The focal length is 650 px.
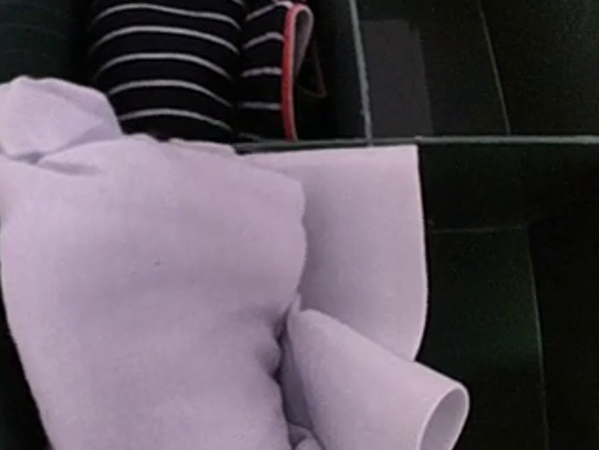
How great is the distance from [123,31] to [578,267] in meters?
0.111

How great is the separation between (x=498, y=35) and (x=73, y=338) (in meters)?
0.147

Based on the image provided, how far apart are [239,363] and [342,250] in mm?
24

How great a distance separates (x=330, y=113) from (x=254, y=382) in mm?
62

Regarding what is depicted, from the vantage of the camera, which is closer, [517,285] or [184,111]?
[184,111]

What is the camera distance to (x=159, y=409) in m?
0.072

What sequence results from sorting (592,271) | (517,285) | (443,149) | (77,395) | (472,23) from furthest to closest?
1. (472,23)
2. (517,285)
3. (592,271)
4. (443,149)
5. (77,395)

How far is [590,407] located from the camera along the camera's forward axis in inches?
5.31

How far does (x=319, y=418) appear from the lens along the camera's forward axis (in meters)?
0.080

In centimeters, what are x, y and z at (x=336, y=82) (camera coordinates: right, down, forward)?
(0.7, -2.6, 11.9)

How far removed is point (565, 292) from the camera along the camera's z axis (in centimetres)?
14.5

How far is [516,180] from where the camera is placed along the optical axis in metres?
0.125

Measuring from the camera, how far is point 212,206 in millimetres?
76

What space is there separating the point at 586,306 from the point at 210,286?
98mm

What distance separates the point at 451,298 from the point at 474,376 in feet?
0.065

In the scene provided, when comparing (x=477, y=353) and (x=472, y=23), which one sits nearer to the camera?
(x=477, y=353)

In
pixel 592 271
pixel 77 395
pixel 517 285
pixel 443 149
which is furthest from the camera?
pixel 517 285

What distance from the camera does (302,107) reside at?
126 millimetres

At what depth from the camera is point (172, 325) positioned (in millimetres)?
74

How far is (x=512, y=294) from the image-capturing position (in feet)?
0.517

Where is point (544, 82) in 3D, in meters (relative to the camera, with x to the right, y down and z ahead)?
(0.061, -0.035, 0.151)

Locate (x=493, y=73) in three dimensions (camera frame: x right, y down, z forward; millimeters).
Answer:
(55, -43, 175)

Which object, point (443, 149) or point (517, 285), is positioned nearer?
point (443, 149)
